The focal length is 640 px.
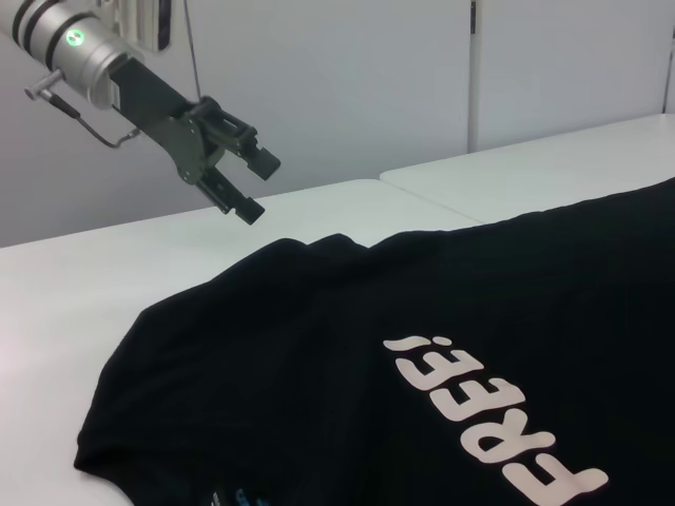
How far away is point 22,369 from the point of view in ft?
1.519

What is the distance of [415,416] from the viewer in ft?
1.229

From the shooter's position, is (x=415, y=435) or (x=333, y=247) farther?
(x=333, y=247)

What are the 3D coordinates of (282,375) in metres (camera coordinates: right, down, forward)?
(-0.041, 0.080, 0.424)

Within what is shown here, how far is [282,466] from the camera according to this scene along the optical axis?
1.121 ft

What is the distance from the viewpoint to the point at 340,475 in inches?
12.67

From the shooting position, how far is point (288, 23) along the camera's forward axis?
32.90 inches

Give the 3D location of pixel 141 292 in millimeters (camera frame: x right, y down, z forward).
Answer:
(-182, 34, 579)

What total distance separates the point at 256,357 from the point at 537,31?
0.755 m

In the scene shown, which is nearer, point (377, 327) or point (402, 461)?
point (402, 461)

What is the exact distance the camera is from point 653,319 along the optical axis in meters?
0.466

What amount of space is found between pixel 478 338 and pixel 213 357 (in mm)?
188

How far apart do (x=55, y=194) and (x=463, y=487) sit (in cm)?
68.3

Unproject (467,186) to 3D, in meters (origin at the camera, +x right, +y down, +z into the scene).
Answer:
(0.160, -0.089, 0.826)

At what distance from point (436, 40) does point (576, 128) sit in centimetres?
31.2

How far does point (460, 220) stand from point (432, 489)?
16.58 inches

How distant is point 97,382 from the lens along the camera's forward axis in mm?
443

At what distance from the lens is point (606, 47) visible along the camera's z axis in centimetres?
103.3

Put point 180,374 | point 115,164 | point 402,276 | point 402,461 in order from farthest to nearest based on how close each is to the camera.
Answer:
point 115,164
point 402,276
point 180,374
point 402,461

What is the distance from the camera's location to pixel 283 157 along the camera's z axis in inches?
35.47

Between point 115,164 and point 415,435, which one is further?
point 115,164

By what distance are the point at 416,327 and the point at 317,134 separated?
0.495 m

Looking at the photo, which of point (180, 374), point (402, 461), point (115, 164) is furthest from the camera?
point (115, 164)
